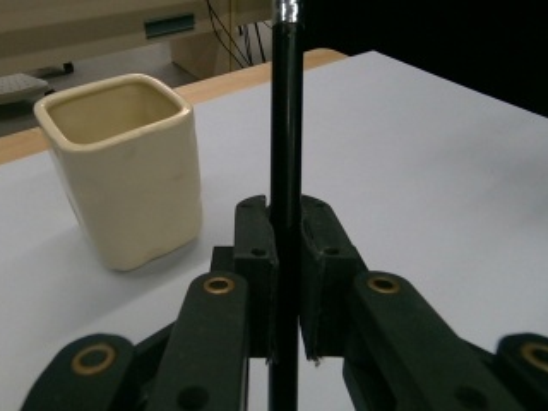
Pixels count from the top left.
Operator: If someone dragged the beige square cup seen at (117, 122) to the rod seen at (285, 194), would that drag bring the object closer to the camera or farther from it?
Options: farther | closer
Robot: closer
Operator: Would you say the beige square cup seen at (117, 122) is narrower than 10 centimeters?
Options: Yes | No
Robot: Yes
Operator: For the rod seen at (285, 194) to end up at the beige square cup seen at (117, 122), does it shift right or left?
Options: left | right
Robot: left
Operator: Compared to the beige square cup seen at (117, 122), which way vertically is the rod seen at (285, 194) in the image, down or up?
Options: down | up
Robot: down
